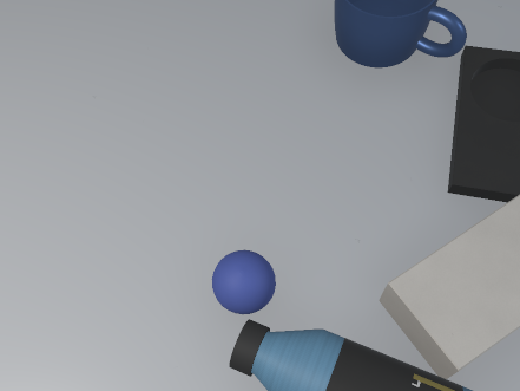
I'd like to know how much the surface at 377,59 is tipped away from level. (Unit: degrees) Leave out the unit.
83
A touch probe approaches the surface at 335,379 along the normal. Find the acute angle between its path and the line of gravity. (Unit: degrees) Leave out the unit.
4
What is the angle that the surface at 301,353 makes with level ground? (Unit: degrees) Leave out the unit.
28
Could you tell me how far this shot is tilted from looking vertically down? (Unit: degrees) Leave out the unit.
26
